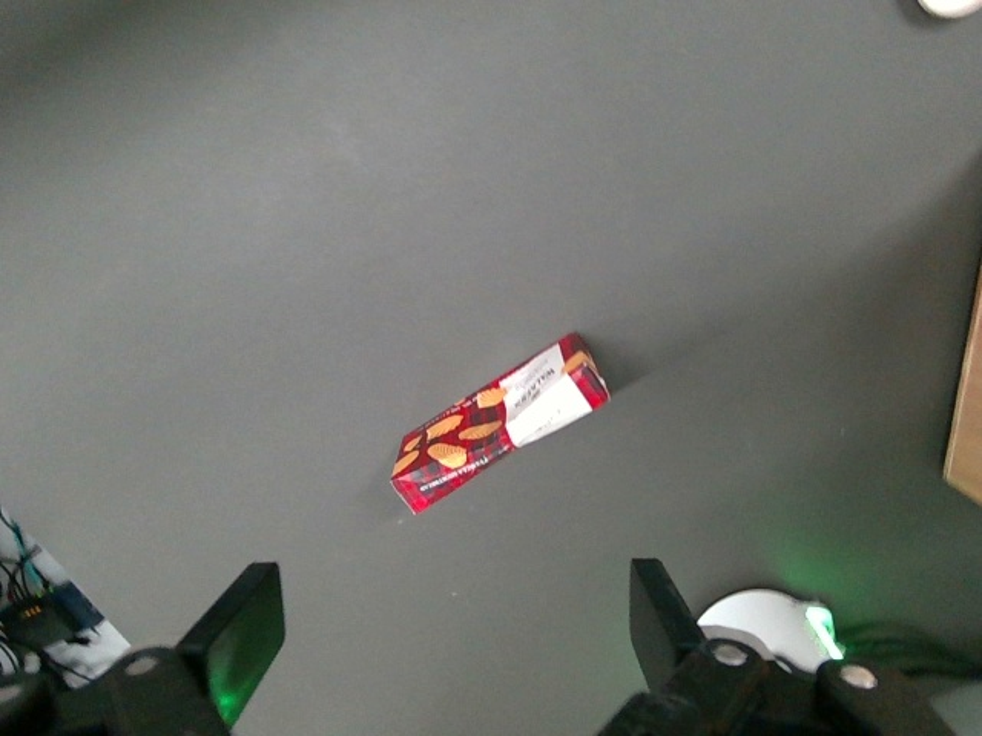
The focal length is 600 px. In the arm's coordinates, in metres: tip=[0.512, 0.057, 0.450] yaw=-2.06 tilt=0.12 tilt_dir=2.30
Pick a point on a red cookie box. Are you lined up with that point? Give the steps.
Red cookie box: at (497, 423)
Spot straight below the gripper: (499, 304)
Gap right in the picture ≈ 0.000 m
Gap up in the picture ≈ -0.100 m
Picture right, in the arm's axes = (cos(yaw), sin(yaw)) = (cos(-2.06), sin(-2.06)) = (-0.470, -0.883)
Picture up, in the arm's axes = (-sin(yaw), cos(yaw)) = (0.883, -0.470)
Move = gap right * picture right + gap up * picture up = 0.000 * (-0.470, -0.883) + (-0.100) * (0.883, -0.470) = (-0.088, 0.047) m
Target = tip + move = (0.512, 0.057) + (-0.088, 0.047) = (0.424, 0.104) m
Distance to move = sqrt((-0.088)^2 + 0.047^2) = 0.100 m
Lined up (within 0.02 m)? 0.100 >= 0.02, so no
